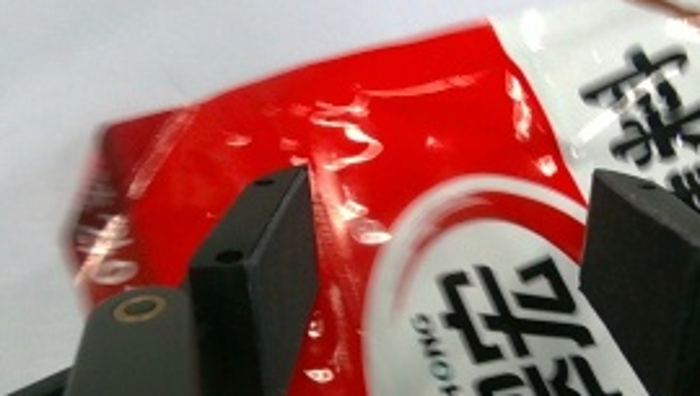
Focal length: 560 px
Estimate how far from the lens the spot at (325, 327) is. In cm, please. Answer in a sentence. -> The range from the camera to the spot at (325, 327) is 9.8 centimetres.
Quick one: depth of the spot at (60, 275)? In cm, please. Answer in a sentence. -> The range from the camera to the spot at (60, 275) is 11.4 centimetres.
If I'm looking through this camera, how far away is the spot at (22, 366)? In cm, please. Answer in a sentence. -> Looking through the camera, the spot at (22, 366) is about 10.8 centimetres away.
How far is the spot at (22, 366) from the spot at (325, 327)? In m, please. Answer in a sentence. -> The spot at (325, 327) lies at a distance from the spot at (22, 366) of about 0.057 metres.
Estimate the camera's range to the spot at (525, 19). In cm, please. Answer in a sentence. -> In this image, the depth of the spot at (525, 19) is roughly 13.3 centimetres.
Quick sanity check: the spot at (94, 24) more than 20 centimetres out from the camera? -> no
